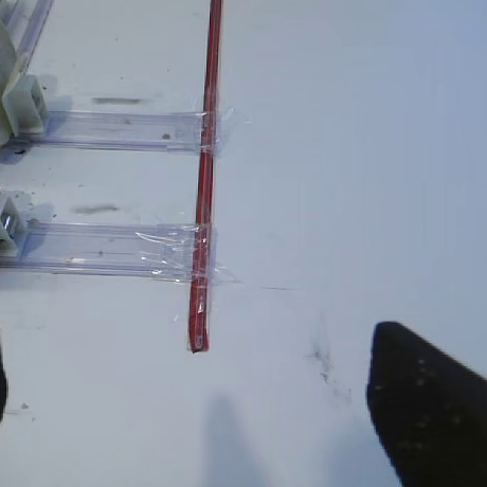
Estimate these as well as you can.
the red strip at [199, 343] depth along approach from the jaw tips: 6.0 in.
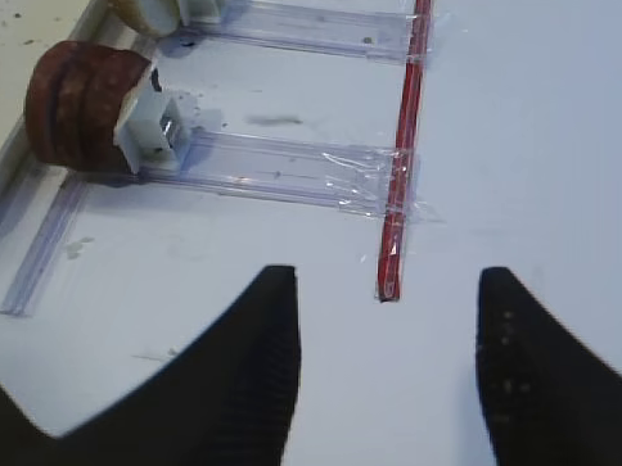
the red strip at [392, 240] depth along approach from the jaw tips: 7.0 in.
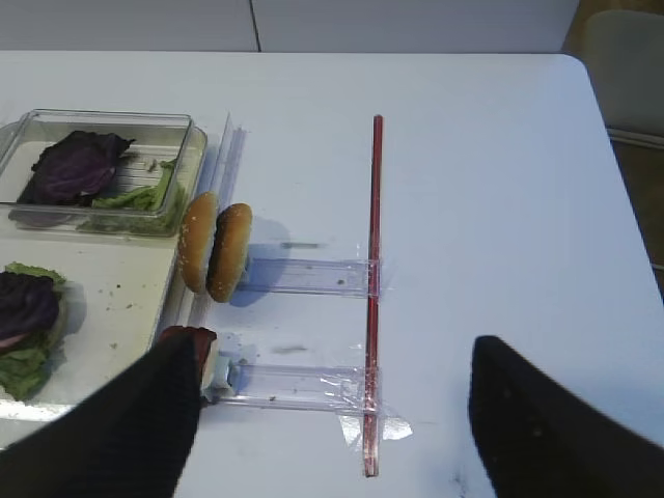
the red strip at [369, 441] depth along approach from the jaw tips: 8.9 in.
